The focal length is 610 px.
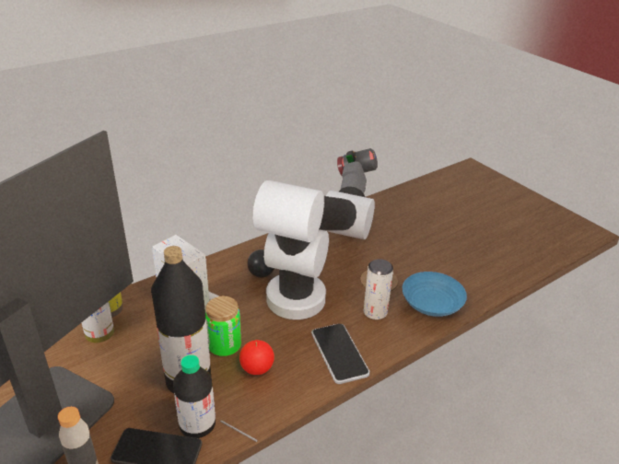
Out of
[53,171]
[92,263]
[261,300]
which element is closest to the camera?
[53,171]

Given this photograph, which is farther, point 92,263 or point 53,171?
point 92,263

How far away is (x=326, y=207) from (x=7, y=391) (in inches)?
27.91

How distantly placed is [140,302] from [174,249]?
0.404 metres

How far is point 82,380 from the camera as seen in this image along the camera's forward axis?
1.166 m

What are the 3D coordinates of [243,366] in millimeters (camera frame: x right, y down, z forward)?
(-127, 261, 1180)

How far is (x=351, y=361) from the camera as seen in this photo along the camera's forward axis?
122.7 cm

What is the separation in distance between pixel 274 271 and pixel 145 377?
0.413m

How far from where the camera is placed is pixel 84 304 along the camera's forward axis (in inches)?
43.16

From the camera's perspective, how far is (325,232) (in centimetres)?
128.2

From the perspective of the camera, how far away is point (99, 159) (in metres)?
1.021

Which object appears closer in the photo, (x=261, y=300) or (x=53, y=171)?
(x=53, y=171)

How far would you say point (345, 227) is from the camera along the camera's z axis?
143.5 centimetres

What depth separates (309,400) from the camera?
3.783ft

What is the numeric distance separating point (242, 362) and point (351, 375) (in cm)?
21.5

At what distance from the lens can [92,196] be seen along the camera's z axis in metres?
1.033

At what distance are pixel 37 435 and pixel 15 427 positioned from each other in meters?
0.051

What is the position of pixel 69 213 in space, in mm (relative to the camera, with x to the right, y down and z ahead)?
(-392, -31, 999)

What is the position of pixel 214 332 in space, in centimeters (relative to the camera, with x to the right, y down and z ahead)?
(-18.7, 19.9, 120.0)

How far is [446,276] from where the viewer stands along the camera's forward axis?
141.6cm

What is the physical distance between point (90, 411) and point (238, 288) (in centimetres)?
42.9

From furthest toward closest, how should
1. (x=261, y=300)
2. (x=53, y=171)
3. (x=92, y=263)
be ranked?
(x=261, y=300) > (x=92, y=263) > (x=53, y=171)
